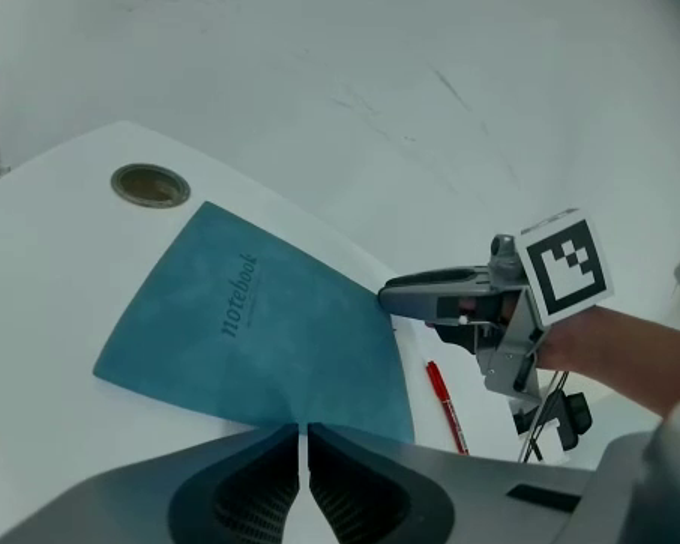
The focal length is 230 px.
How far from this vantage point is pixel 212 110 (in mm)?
361

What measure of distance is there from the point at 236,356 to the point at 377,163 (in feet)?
1.55

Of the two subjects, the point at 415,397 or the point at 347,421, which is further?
the point at 415,397

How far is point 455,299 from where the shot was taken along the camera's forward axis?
0.604 feet

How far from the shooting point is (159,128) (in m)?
0.35

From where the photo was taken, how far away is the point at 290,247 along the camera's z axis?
21.0 centimetres

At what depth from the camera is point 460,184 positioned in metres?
0.51

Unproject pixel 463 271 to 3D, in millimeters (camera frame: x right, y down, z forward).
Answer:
(127, -4, 227)

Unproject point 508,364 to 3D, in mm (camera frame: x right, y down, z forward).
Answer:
(150, 73, 170)

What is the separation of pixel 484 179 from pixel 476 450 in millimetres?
543

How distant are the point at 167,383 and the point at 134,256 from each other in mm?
88

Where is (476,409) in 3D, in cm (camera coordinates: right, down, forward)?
(23.3, 21.2, 31.0)

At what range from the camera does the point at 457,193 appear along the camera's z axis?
0.52 meters

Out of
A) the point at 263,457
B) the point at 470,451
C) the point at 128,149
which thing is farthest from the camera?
the point at 470,451

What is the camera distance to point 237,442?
71mm

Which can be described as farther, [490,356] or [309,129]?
[309,129]

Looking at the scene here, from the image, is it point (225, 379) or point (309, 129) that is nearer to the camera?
point (225, 379)

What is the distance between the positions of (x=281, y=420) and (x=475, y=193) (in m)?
0.61

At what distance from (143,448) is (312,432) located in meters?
0.08

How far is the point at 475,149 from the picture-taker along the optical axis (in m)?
0.46

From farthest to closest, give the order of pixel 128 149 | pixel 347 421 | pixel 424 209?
1. pixel 424 209
2. pixel 128 149
3. pixel 347 421

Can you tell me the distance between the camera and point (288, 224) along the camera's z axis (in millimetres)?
259

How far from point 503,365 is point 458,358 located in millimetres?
229
